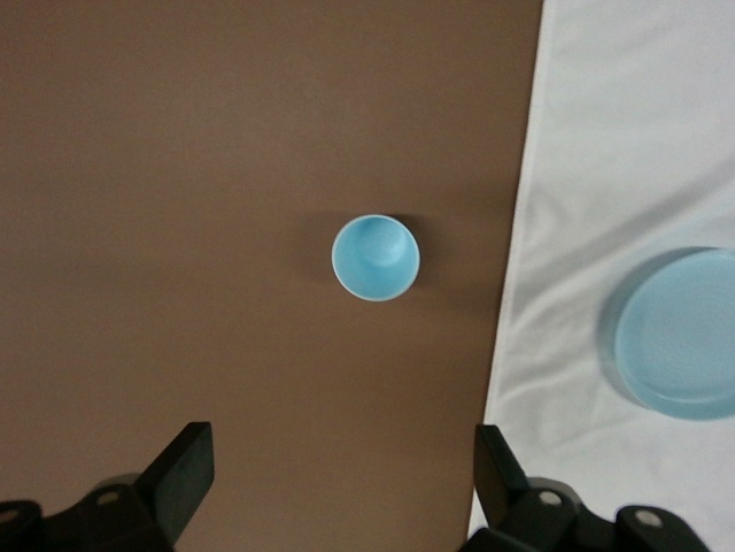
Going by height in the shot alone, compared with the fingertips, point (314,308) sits higher.
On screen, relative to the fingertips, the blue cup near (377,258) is higher.
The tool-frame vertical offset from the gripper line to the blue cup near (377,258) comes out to 2.4 inches up.
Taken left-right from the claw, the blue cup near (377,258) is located 0.6 inches to the right.
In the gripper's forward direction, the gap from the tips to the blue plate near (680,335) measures 11.6 inches.
